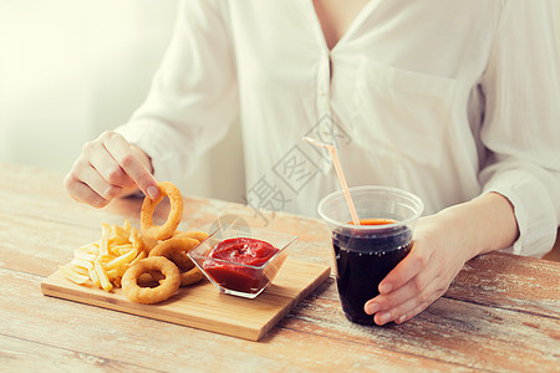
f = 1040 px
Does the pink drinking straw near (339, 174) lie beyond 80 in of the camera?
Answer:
No.
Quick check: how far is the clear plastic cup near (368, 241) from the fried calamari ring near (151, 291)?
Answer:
8.6 in.
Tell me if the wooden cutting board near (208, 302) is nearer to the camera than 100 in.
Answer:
Yes.
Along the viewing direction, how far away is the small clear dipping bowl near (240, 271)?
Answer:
38.8 in.
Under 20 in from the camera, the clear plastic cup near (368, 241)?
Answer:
No.
